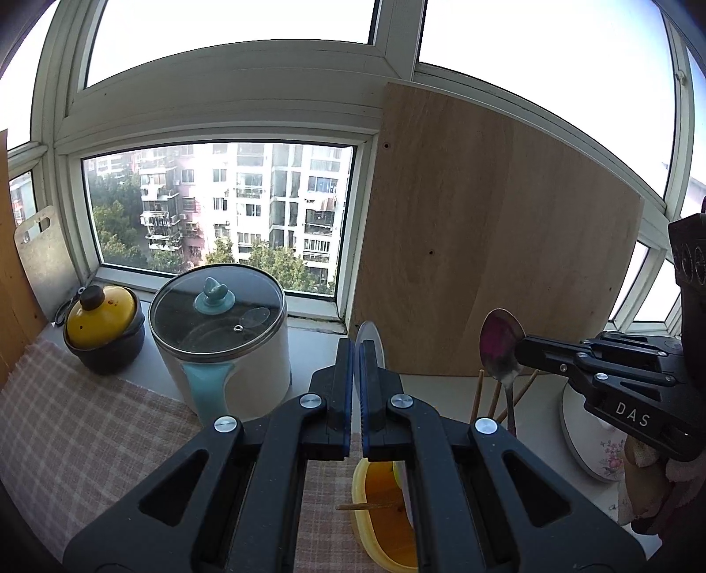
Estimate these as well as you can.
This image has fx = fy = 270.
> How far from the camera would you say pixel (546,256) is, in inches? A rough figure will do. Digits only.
13
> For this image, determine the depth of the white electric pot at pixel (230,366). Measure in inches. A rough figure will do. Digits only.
9
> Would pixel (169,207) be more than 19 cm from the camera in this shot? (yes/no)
yes
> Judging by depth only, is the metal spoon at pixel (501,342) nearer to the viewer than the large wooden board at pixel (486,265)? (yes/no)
yes
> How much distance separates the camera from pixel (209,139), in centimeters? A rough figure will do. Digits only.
34
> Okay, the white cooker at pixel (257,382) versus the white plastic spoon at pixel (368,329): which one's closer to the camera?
white plastic spoon
